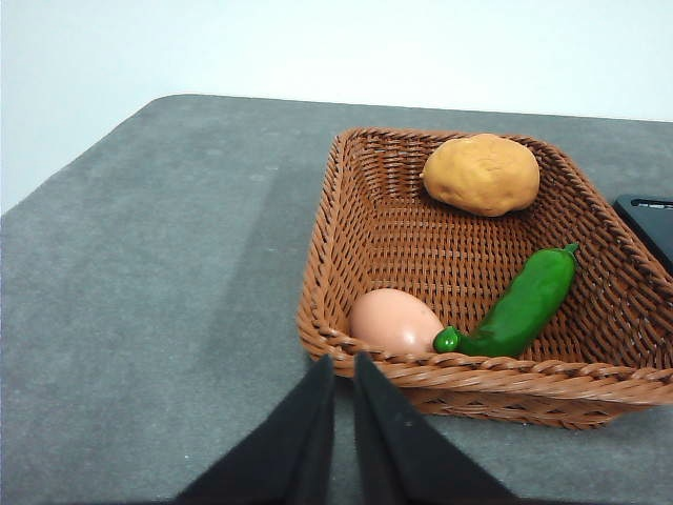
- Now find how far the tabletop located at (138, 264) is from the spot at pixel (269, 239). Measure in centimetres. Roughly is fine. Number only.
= 10
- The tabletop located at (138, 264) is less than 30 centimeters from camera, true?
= no
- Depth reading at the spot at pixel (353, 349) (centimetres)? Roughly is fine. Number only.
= 20
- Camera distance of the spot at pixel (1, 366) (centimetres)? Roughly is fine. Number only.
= 27
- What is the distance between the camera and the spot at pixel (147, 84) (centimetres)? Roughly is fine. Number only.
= 70
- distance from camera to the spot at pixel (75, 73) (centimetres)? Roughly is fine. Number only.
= 68
